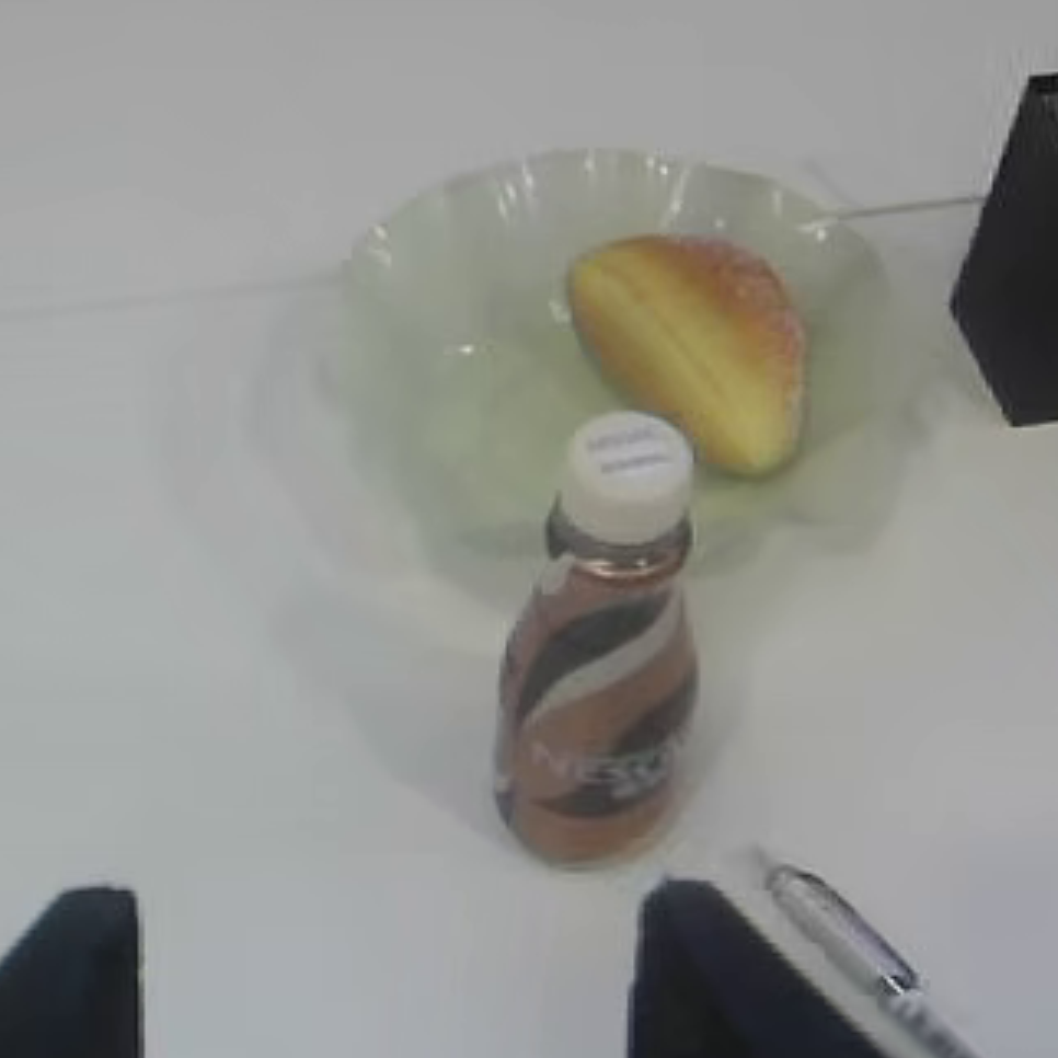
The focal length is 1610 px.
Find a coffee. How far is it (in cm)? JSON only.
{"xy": [606, 681], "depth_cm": 42.9}
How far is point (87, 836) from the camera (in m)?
0.517
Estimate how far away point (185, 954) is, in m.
0.490
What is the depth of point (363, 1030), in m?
0.472
